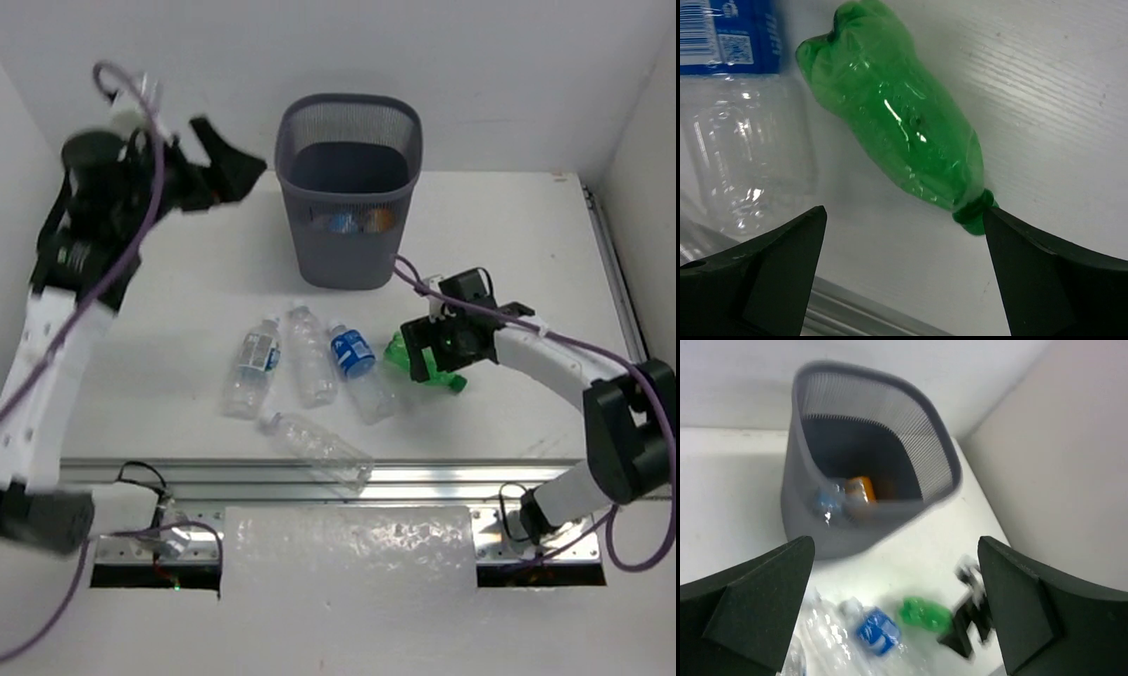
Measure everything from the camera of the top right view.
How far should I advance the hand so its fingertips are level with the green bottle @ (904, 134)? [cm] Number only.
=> 3.5
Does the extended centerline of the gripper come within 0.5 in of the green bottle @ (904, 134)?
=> no
